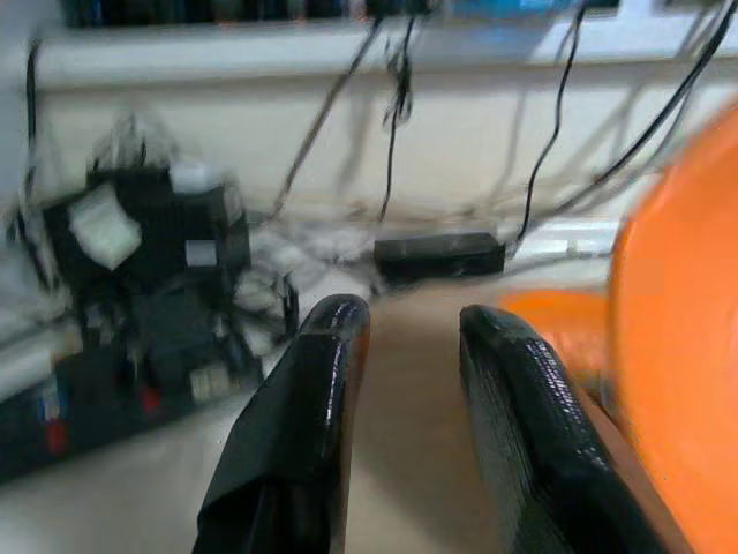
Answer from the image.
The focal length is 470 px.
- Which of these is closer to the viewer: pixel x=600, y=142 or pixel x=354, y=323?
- Pixel x=354, y=323.
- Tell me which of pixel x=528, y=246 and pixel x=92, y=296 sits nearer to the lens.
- Pixel x=92, y=296.
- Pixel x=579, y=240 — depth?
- About 52.4 centimetres.
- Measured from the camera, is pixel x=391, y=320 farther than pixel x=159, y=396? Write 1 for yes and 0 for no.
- 1
